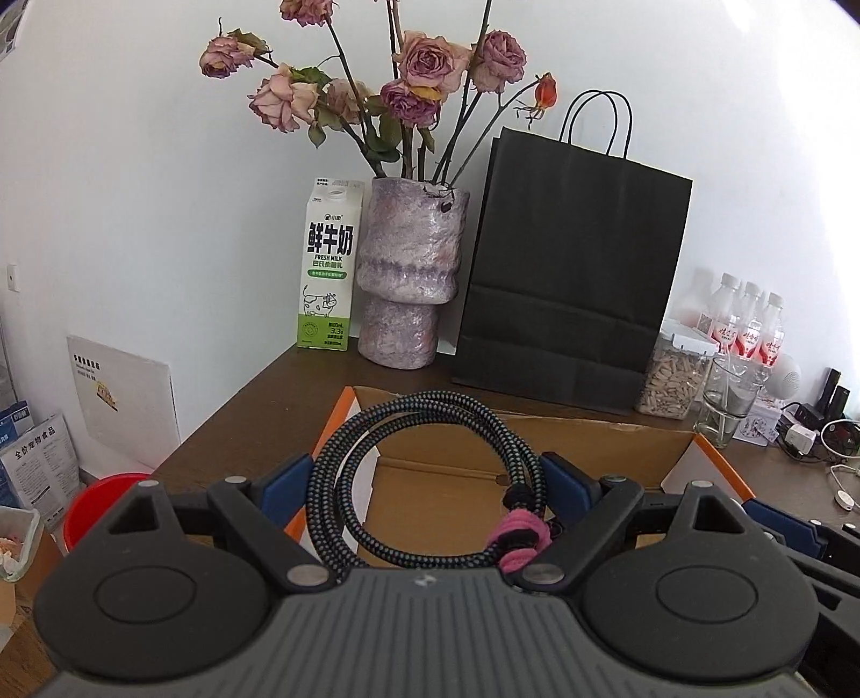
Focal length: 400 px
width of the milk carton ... 7.0 cm.
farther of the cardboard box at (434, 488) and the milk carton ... The milk carton.
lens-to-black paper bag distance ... 44.7 cm.
